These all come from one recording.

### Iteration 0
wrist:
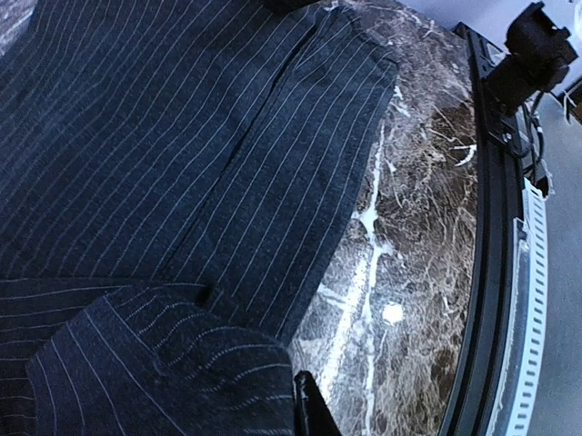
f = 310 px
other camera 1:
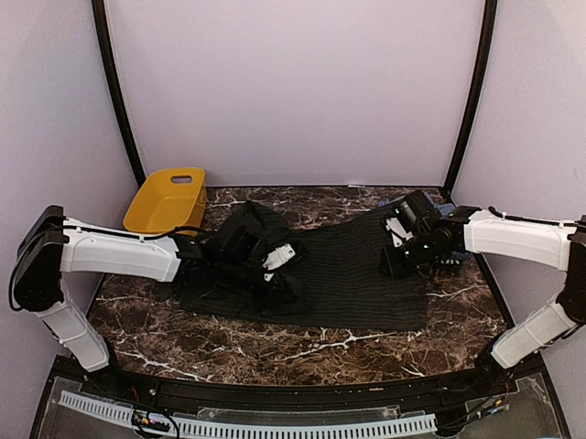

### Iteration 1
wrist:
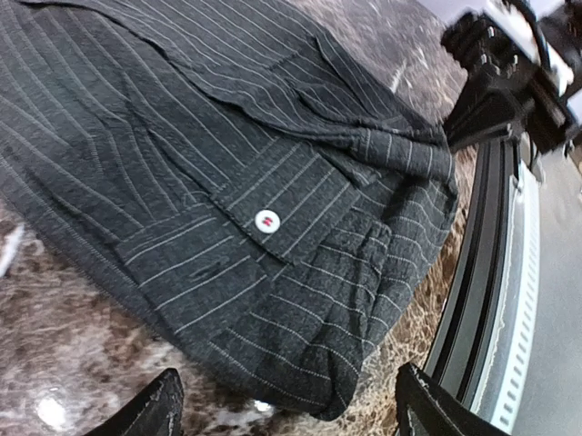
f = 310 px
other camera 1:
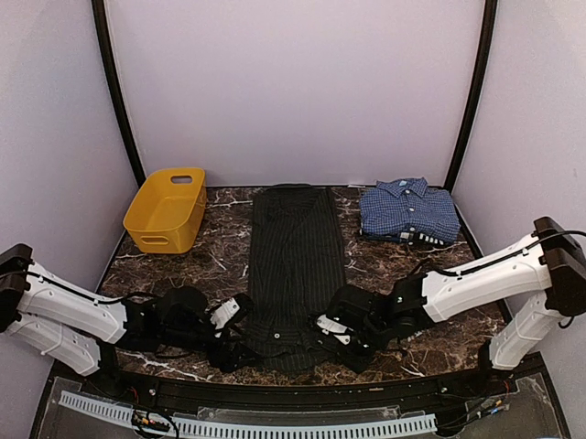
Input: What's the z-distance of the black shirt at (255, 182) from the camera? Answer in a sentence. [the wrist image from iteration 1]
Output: That's 5.9 inches.
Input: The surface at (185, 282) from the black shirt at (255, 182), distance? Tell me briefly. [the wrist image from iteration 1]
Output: 2.3 inches

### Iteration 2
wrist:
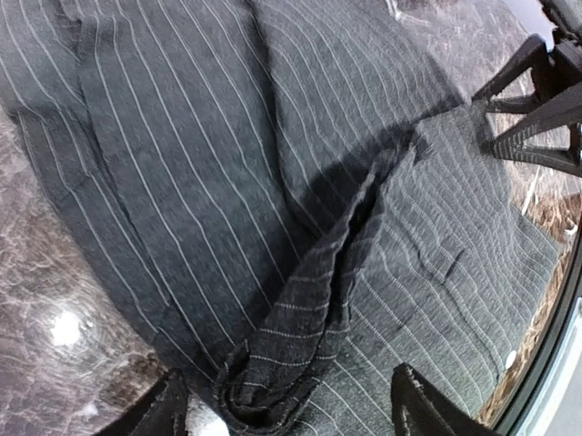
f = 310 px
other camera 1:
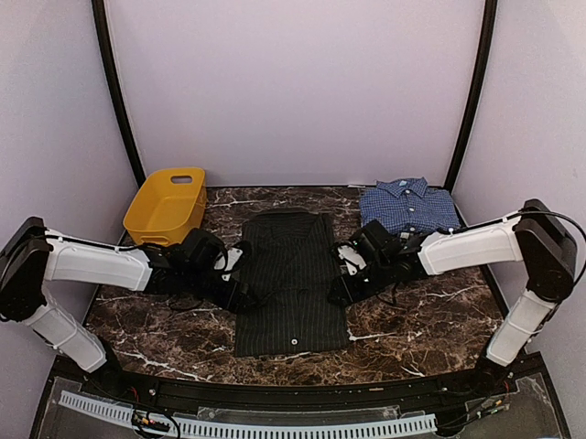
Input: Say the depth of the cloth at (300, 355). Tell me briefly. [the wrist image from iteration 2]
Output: Roughly 4.4 inches.
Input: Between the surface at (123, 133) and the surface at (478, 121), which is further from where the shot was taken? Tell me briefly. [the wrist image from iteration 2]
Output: The surface at (478, 121), I'd say.
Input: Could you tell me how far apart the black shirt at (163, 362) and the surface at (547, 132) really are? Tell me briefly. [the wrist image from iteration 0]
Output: Estimated: 23.2 inches.
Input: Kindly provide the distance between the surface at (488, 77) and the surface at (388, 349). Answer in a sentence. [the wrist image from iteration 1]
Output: That's roughly 5.6 inches.
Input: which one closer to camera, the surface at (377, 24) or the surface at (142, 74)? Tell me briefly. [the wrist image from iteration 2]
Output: Closer: the surface at (142, 74)
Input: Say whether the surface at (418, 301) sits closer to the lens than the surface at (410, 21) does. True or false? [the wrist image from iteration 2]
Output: True
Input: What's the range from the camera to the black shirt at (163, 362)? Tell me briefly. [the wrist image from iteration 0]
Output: Maybe 4.6 inches.
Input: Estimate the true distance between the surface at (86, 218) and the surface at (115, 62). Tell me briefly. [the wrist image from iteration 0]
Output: approx 5.1 inches
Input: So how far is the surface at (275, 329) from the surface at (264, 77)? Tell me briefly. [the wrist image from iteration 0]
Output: Roughly 7.5 inches in a straight line.
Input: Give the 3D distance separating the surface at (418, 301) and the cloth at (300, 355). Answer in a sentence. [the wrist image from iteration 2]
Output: My estimate is 2.5 inches.
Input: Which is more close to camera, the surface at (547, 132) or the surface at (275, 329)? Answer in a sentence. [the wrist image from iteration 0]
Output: The surface at (275, 329) is closer.
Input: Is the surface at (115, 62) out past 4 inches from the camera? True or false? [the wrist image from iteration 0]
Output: True
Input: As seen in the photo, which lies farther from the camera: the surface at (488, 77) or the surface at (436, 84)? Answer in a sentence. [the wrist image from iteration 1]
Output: The surface at (436, 84), it's more distant.
